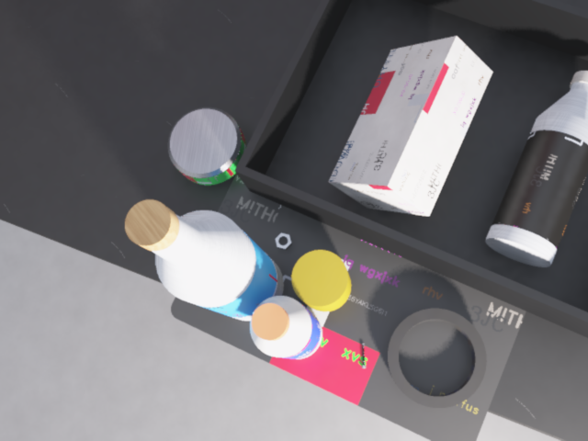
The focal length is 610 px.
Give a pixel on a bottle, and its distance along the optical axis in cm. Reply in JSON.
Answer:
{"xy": [285, 328], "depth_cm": 49.6}

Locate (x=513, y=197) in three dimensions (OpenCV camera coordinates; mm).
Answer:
(218, -22, 601)

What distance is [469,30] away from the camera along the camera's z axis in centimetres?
70.9

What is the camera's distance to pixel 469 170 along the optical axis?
67.0cm

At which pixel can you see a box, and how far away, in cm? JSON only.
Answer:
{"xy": [412, 127], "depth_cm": 57.5}

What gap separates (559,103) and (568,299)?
0.664ft

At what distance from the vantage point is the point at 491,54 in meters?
0.698

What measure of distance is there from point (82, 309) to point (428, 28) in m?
1.237

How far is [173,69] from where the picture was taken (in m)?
0.757

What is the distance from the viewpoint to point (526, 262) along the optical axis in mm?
626

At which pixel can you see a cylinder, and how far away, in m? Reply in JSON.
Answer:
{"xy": [322, 280], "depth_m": 0.608}

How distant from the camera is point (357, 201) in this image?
2.229ft

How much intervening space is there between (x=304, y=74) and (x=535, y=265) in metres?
0.324

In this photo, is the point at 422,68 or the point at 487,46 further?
the point at 487,46

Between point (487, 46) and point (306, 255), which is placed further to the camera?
point (487, 46)

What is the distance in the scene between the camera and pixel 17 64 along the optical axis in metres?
0.790

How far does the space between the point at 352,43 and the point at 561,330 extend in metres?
0.398

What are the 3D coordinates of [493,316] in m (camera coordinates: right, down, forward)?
(0.209, 0.100, 0.632)

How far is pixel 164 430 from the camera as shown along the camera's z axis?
4.966 feet
